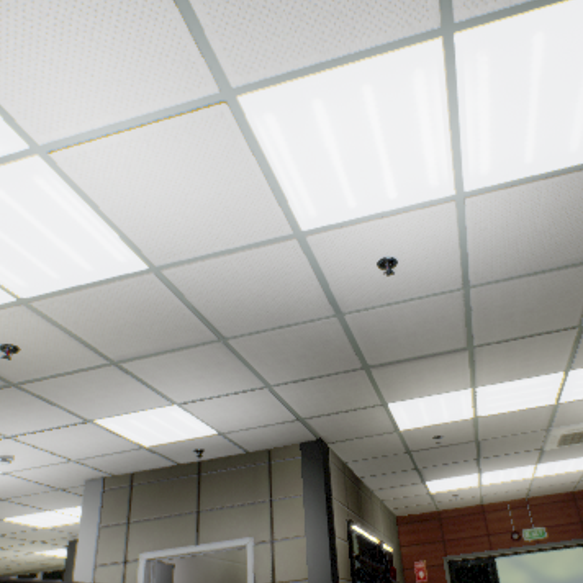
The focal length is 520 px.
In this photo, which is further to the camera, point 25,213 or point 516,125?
point 25,213

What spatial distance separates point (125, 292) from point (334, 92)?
2052mm

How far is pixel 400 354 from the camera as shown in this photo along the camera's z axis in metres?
4.76

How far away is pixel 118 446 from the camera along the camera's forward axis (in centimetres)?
638

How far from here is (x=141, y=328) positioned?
4.23 meters

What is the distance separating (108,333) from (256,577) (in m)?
3.61

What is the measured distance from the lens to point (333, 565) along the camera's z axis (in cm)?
571

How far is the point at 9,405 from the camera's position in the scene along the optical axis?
5.28 meters

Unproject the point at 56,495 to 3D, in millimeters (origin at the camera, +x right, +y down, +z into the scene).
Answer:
(-3506, 3119, 7999)

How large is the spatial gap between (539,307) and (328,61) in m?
2.76

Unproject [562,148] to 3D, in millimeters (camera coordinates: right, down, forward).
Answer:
(1495, -771, 2872)

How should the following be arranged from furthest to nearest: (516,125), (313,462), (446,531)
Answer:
(446,531) → (313,462) → (516,125)

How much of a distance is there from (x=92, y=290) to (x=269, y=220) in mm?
1394

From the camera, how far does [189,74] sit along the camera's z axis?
2.55 meters

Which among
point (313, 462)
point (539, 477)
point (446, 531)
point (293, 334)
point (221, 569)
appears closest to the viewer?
point (293, 334)

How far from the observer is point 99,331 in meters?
4.25

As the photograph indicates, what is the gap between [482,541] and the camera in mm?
10474

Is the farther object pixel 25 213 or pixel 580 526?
pixel 580 526

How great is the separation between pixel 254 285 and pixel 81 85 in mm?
1624

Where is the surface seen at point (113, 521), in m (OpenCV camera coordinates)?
(-2.36, 3.11, 6.96)

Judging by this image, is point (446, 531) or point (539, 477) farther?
point (446, 531)

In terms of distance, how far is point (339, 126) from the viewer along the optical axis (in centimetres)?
276

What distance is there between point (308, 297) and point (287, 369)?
1.18 metres
